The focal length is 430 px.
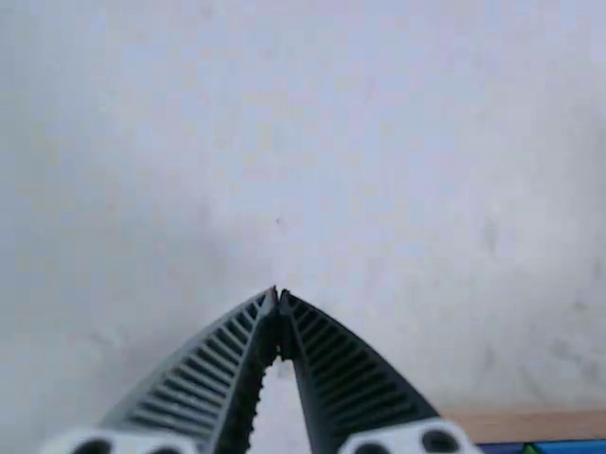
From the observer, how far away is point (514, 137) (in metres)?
0.163

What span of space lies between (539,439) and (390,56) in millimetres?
144

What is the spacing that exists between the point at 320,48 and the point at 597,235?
0.125m

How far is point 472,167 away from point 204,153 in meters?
0.097

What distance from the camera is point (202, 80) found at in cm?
14.9

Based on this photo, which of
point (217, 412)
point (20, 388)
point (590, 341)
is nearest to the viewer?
point (217, 412)

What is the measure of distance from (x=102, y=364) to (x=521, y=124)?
0.558ft

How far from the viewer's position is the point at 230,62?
151 mm

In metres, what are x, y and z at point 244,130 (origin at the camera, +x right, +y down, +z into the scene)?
(-0.017, -0.031, 0.149)

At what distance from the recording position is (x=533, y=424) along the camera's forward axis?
14.9 centimetres

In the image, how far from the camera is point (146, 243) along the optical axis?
14.1 centimetres

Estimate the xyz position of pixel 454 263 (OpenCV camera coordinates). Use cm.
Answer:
(5.8, 1.5, 15.4)

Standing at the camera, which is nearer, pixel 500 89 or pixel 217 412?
pixel 217 412

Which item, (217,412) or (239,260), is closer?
(217,412)

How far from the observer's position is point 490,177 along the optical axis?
16.0cm

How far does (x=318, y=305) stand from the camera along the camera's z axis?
0.146 m

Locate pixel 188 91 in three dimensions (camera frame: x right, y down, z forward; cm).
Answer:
(-3.6, -4.5, 14.8)

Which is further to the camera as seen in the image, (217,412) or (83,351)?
(83,351)

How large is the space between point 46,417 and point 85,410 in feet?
0.039

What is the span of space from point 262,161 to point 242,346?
0.224 ft

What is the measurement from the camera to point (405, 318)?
15.0cm

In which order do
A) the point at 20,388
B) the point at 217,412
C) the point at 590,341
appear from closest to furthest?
1. the point at 217,412
2. the point at 20,388
3. the point at 590,341

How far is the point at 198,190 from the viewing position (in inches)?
5.70
